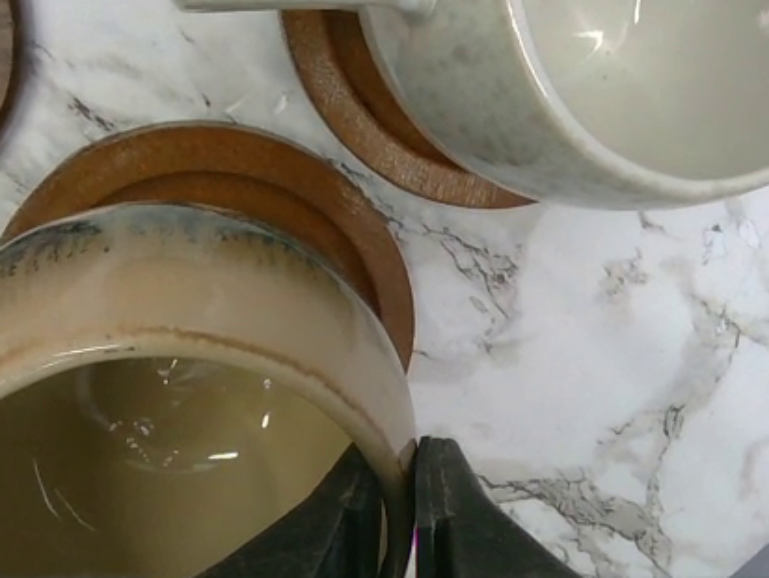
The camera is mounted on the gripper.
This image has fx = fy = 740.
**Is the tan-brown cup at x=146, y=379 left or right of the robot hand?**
left

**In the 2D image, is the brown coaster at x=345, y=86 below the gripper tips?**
no

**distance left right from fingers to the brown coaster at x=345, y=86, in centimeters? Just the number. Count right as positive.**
-1.4

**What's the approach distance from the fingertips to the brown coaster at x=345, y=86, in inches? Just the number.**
3.3

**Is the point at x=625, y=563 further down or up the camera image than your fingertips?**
down

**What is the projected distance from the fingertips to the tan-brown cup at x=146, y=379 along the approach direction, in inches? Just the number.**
1.3

